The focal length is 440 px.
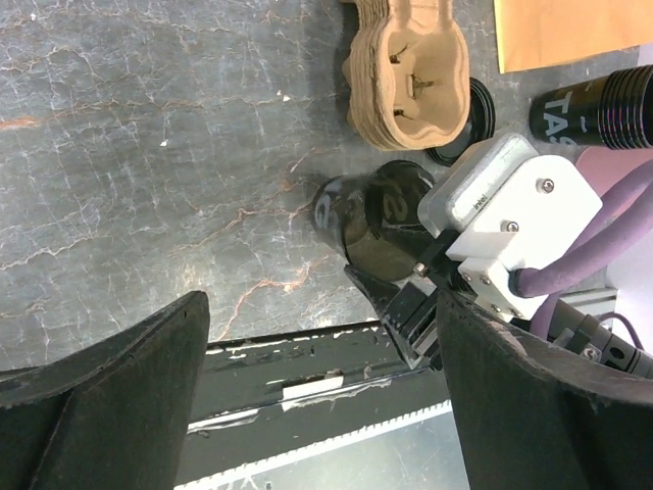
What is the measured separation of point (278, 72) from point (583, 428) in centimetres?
35.9

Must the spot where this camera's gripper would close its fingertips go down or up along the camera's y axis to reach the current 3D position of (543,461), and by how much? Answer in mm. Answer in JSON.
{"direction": "down", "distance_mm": 19}

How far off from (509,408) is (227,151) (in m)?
0.311

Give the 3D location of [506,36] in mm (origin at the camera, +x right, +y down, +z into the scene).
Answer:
(206, -239, 502)

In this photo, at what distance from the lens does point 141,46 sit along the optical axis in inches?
12.25

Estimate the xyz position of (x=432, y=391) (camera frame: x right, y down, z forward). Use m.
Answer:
(0.128, 0.177, 0.532)

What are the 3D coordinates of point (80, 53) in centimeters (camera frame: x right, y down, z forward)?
(-16.4, -12.7, 29.1)

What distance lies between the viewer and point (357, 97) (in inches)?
14.05

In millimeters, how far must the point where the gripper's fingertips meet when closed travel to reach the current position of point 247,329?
256

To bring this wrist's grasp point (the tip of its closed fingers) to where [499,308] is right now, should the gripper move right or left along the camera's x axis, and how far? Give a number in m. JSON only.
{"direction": "right", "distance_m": 0.066}

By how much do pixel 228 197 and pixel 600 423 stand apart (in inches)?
13.00

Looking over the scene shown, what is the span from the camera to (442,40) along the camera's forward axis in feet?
1.242

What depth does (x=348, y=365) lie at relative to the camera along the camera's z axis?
458 millimetres

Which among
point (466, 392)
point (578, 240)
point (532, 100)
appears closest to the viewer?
point (466, 392)

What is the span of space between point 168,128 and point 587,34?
40.4 cm

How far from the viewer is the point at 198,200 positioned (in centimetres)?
34.9

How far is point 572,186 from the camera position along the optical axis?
149 mm

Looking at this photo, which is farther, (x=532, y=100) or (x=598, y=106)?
(x=532, y=100)

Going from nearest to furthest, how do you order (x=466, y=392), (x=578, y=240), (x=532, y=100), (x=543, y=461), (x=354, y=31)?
(x=543, y=461) < (x=466, y=392) < (x=578, y=240) < (x=354, y=31) < (x=532, y=100)

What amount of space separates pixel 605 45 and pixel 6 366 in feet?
1.862

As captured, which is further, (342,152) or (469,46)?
(469,46)

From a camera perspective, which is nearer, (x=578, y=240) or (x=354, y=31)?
(x=578, y=240)

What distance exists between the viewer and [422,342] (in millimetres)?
193

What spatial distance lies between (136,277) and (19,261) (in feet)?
0.243

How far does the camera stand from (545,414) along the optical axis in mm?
76

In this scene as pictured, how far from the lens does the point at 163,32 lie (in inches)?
12.50

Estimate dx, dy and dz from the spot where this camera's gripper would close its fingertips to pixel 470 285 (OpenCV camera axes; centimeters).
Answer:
(5.5, -0.4, 1.3)
